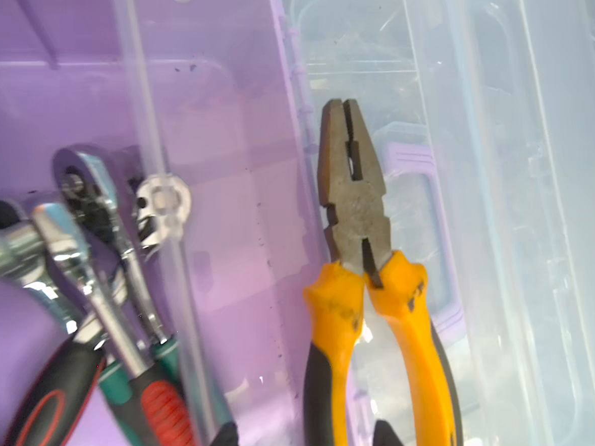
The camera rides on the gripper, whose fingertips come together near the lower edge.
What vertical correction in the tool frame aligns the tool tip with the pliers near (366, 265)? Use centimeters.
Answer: Offset is 2.5 cm up.
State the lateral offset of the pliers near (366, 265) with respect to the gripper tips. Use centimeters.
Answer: Around 2.4 cm right.
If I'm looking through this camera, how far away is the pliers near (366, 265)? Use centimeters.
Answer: Looks like 12.8 cm.
